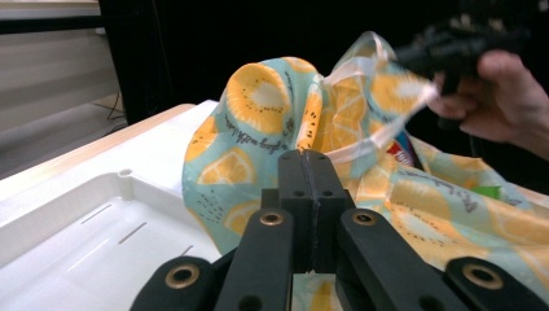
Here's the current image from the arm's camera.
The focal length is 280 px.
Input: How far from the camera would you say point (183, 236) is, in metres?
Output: 0.300 m
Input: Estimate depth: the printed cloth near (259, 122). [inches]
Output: 5.5 in
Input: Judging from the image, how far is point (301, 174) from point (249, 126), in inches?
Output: 2.1 in
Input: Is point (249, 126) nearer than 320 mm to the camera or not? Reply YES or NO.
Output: YES
